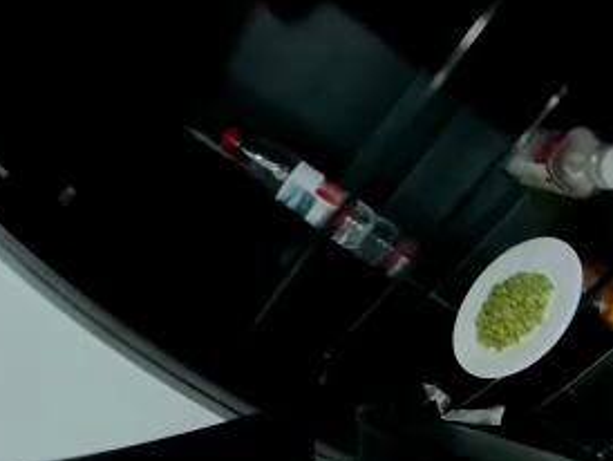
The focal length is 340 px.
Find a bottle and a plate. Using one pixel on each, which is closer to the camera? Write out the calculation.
Bottle: pixel (298, 184), depth ≈ 41.2 cm
Plate: pixel (542, 256), depth ≈ 30.4 cm
Compare the depths: 30.4 < 41.2
Closer to the camera: plate
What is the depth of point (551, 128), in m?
0.33
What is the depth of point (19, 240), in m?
0.20
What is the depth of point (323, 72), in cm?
41.0
